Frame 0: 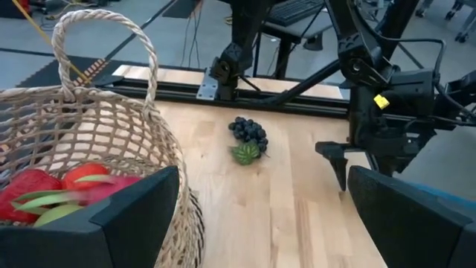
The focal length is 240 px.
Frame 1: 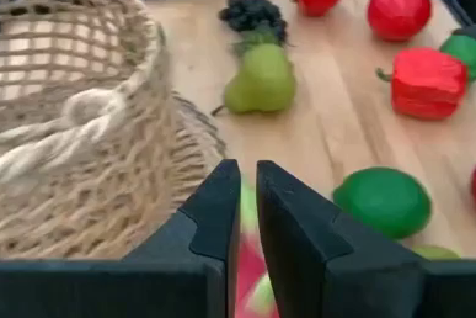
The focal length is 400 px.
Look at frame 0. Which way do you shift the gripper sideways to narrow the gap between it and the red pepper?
left
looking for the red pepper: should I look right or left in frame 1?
right
